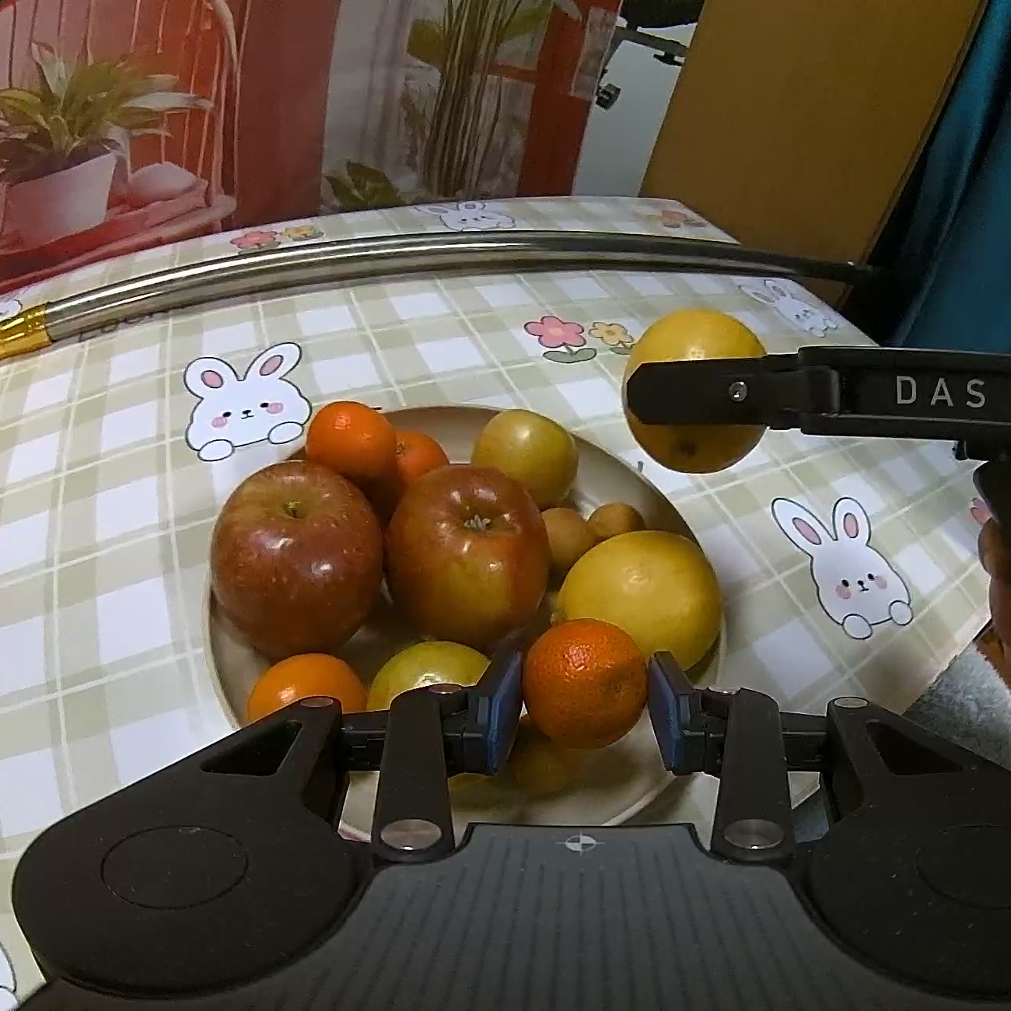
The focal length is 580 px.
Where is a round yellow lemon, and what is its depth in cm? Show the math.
Location: (651, 584)
Edges: (579, 559), (721, 621)
Span in the image = √((721 − 579)² + (621 − 559)²) = 155 px
True span ≈ 5.5 cm
Distance from the camera = focal length × true span / span in the image = 580 × 5.5 / 155 = 20.6 cm
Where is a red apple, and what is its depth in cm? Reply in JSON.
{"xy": [296, 535], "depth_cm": 16.2}
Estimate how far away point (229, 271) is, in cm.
31.4
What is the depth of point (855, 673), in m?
0.252
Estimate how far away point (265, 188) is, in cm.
54.2
